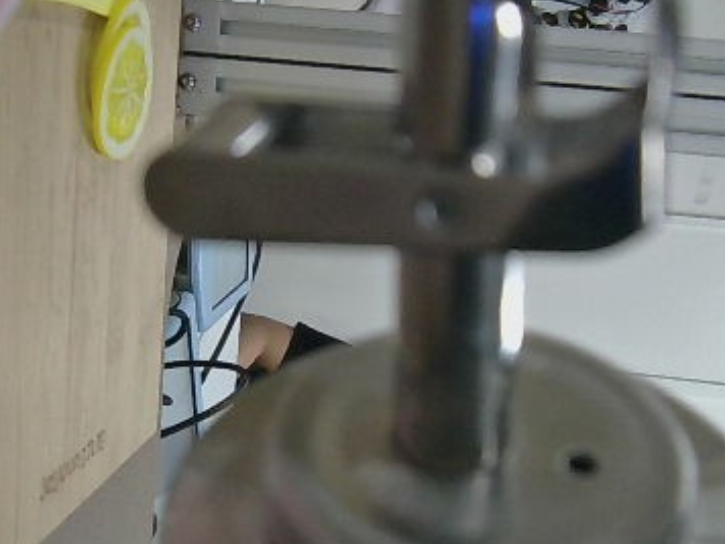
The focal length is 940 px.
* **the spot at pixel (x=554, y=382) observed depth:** 15.0 cm
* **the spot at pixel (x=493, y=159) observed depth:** 11.4 cm
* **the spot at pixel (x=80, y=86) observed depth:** 37.4 cm
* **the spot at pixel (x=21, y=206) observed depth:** 33.4 cm
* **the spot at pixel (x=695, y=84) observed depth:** 51.4 cm
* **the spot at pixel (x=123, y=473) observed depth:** 52.8 cm
